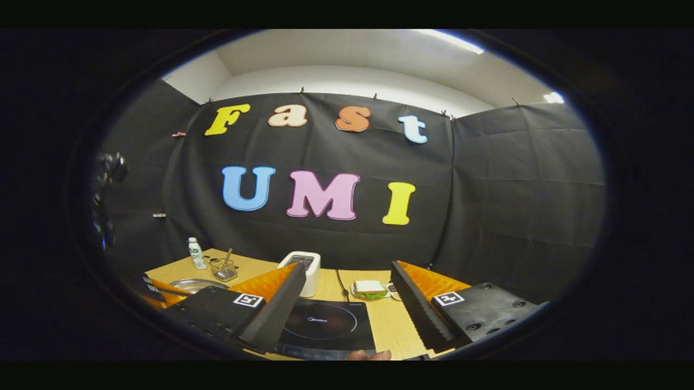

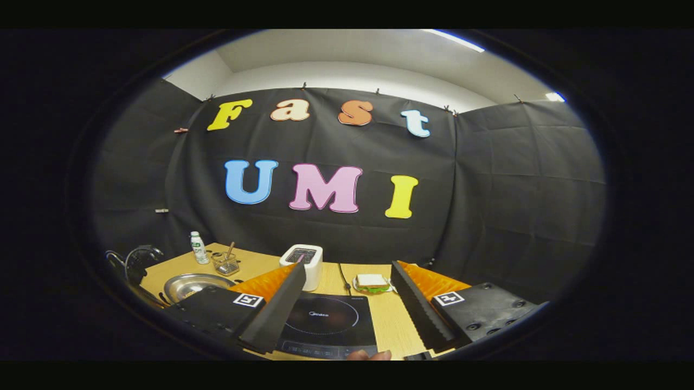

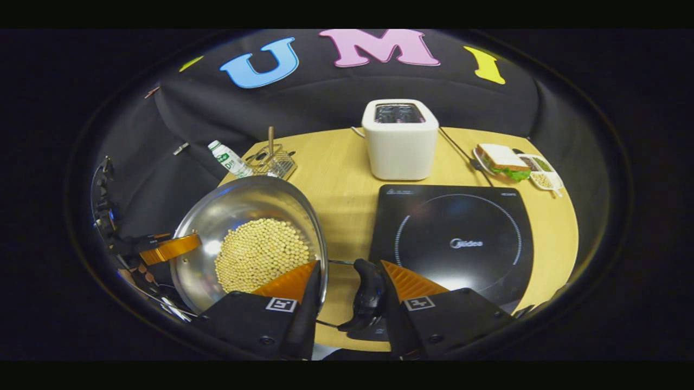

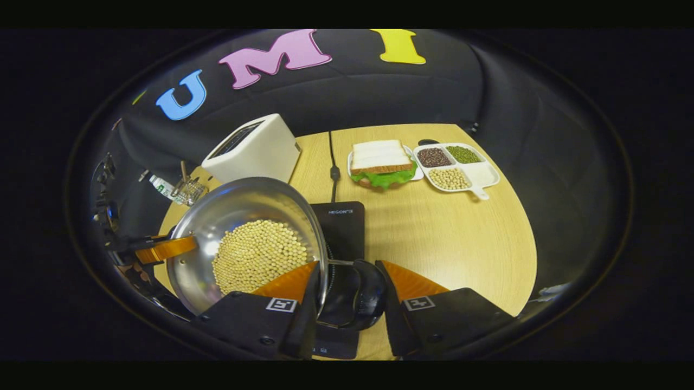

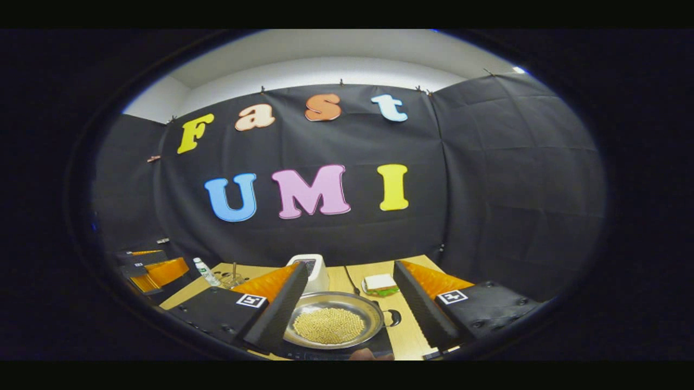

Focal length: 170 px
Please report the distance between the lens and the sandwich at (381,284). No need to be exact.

51 centimeters

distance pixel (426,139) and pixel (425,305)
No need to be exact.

93 centimeters

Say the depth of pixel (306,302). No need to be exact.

40 centimeters

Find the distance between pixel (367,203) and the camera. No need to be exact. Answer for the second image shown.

85 centimeters

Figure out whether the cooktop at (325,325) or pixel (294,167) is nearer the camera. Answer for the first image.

the cooktop at (325,325)

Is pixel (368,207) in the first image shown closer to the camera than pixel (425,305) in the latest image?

no

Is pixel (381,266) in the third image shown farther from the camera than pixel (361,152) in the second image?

no

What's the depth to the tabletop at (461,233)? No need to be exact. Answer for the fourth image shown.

20 centimeters

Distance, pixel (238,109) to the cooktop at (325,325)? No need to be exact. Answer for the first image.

133 centimeters

